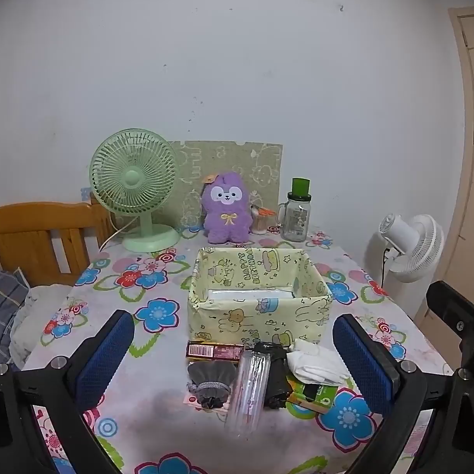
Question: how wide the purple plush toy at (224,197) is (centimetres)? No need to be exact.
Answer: 13 centimetres

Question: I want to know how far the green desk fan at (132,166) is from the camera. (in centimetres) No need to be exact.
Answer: 48 centimetres

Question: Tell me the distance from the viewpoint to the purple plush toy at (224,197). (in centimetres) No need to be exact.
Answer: 67 centimetres

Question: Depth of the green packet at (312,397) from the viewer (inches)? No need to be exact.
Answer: 9 inches

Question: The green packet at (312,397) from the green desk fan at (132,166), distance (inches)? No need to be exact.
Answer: 21 inches

